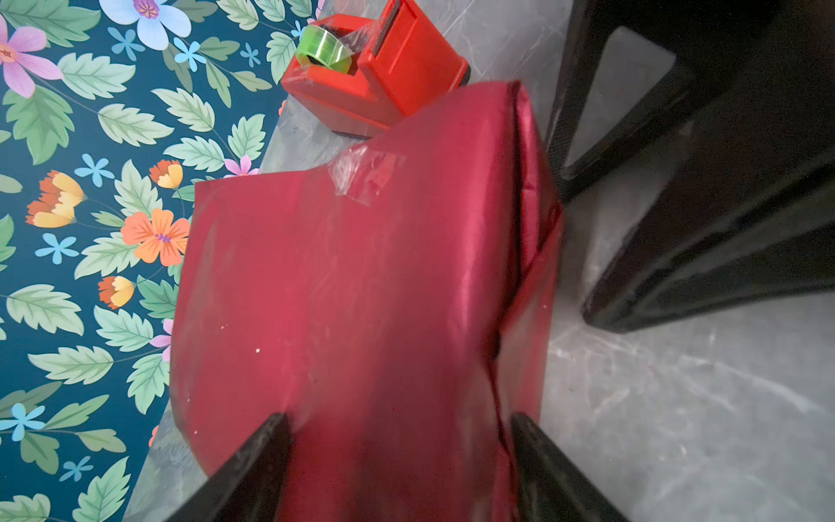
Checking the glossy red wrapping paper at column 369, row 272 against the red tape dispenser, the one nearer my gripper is the glossy red wrapping paper.
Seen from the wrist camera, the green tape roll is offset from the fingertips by 5.5 cm to the left.
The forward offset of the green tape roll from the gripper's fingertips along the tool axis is 19.0 cm.
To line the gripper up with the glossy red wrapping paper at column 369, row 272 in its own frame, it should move 0.9 cm to the left and 4.5 cm up.
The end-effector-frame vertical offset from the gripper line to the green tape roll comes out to 12.2 cm up.
